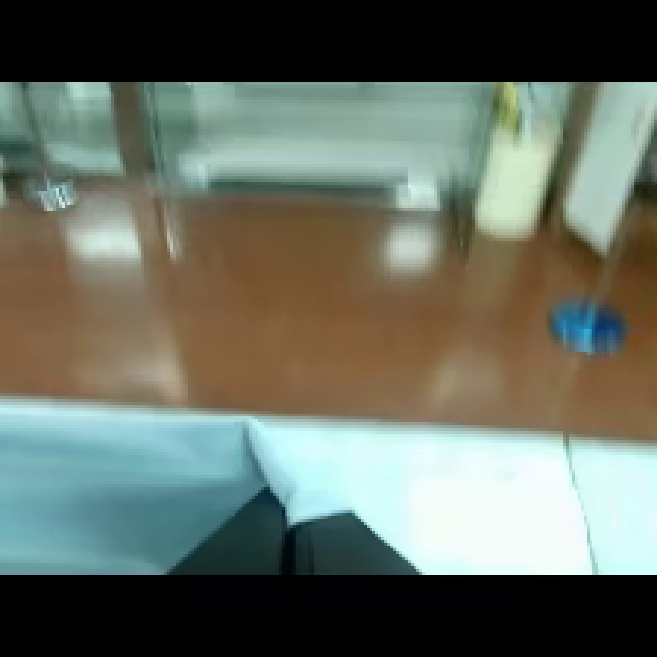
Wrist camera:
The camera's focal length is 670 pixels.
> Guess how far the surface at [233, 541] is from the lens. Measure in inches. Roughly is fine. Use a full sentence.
The scene depth at the surface at [233, 541] is 6 inches.
